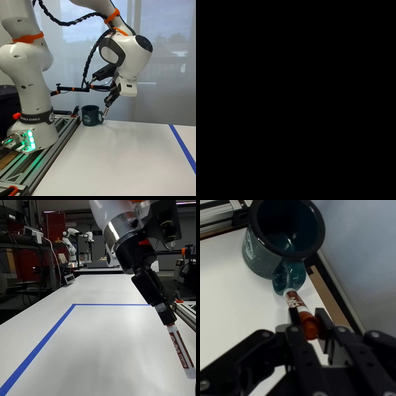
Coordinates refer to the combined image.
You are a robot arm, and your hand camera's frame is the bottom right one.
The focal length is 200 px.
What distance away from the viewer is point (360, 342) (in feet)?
0.396

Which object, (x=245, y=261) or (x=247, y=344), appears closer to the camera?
(x=247, y=344)

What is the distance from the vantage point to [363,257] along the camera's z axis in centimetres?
107.9

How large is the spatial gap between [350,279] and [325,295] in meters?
0.179

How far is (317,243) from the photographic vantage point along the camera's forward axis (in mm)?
269

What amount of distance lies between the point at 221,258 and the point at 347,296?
107.7 cm

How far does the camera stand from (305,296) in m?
0.344

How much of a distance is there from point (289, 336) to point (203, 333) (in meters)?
0.190

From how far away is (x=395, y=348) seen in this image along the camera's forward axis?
0.115m

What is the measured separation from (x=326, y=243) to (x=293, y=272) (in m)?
1.056

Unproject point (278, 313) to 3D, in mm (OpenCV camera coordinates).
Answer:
(-32, 25, 315)

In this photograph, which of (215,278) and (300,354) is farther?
(215,278)

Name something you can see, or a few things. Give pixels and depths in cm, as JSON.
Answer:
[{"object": "handle", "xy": [298, 277], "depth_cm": 25.9}, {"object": "cup", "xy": [263, 261], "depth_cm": 26.8}, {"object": "orange-brown cap", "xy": [310, 327], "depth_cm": 15.0}, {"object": "tan strip", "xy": [328, 295], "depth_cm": 129.5}, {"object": "marker", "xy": [297, 303], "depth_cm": 18.8}]

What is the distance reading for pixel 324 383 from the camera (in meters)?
0.077

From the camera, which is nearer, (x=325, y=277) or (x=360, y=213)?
(x=360, y=213)

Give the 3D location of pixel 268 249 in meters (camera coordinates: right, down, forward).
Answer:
(-0.035, -0.057, 0.233)

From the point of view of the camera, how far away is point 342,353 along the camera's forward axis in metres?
0.106

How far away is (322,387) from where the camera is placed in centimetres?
7.5
